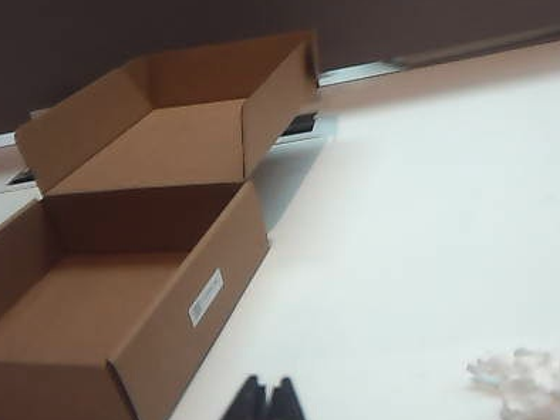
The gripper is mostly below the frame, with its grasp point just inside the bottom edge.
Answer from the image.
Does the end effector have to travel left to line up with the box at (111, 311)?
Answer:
yes
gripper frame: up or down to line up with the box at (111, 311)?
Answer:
down
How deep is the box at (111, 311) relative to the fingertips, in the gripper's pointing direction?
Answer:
278 millimeters
